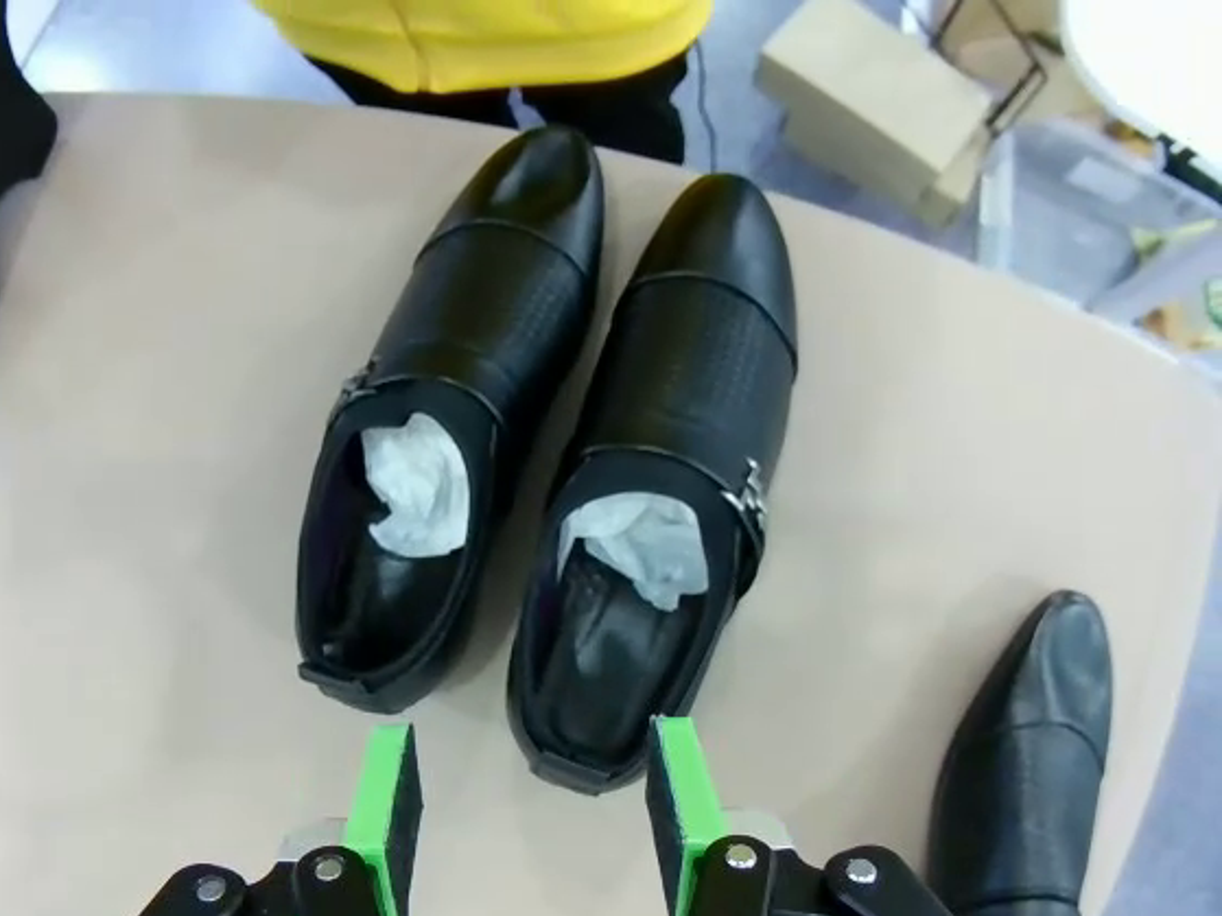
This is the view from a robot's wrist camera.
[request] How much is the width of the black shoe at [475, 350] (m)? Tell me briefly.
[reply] Measured across, the black shoe at [475, 350] comes to 0.071 metres.
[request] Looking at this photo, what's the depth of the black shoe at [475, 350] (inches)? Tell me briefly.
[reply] The estimated depth of the black shoe at [475, 350] from the camera is 11.5 inches.
